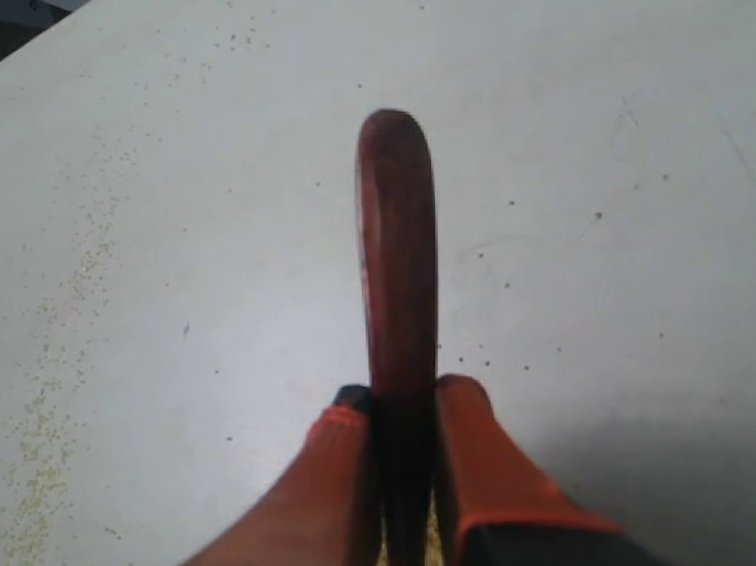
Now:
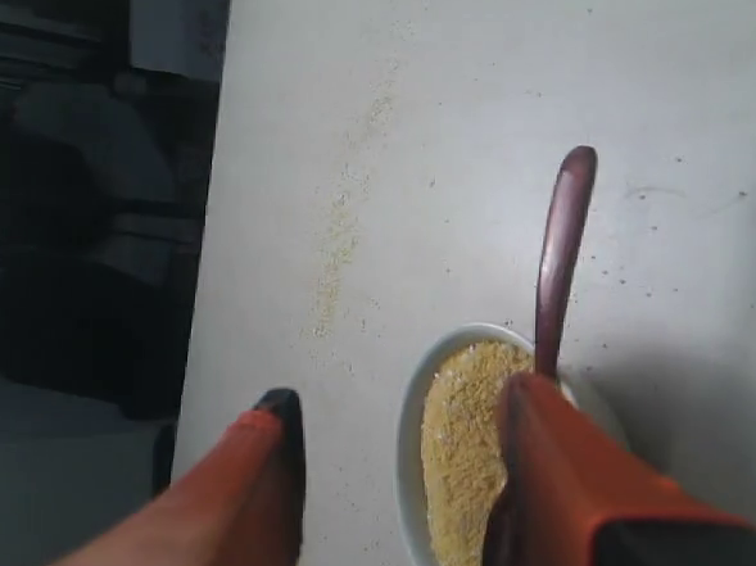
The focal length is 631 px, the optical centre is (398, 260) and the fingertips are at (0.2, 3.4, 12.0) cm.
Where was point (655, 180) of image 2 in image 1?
[490, 233]
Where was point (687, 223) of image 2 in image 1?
[545, 267]
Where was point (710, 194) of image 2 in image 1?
[560, 227]
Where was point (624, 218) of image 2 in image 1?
[466, 286]
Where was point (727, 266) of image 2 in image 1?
[610, 298]
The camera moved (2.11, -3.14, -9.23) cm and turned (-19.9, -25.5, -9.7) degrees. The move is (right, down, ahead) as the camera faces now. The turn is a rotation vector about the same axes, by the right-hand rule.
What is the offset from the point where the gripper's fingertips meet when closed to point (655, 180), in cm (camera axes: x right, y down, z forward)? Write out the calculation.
Match in image 1: (490, 233)
Lens distortion: small
With the camera's turn undone = (490, 233) rotated by (19.9, 25.5, 9.7) degrees = (873, 18)
Shift in x = 873 - 655 = 218 px
Pixels from centre = 873 - 398 = 475 px
Depth = (focal length * move right - pixels from centre * move ahead) / shift = (631 * 2.11 - 475 * (-9.23)) / 218 = (1331.41 - (-4384.25)) / 218 = 5715.66 / 218 = 26.2 cm
Right of the camera = (x - centre x) * depth / focal length = (655 - 398) * 26.2 / 631 = 10.7 cm
Down from the camera = (y - centre y) * depth / focal length = (180 - 260) * 26.2 / 631 = -3.3 cm
Offset = (right, down, depth) - fingertips = (10.7, -3.3, 26.2) - (0.2, 3.4, 12.0) = (10.5, -6.7, 14.2) cm
Between the fingers? no
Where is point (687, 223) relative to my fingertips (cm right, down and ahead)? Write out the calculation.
Match in image 1: (545, 267)
Lens distortion: small
With the camera's turn undone = (545, 267) rotated by (19.9, 25.5, 9.7) degrees = (943, 72)
Shift in x = 943 - 687 = 256 px
Pixels from centre = 943 - 398 = 545 px
Depth = (focal length * move right - pixels from centre * move ahead) / shift = (631 * 2.11 - 545 * (-9.23)) / 256 = (1331.41 - (-5030.35)) / 256 = 6361.76 / 256 = 24.9 cm
Right of the camera ~ 11.2 cm
Down from the camera ~ -1.4 cm
Offset = (right, down, depth) - fingertips = (11.2, -1.4, 24.9) - (0.2, 3.4, 12.0) = (11.0, -4.8, 12.9) cm
Between the fingers? no
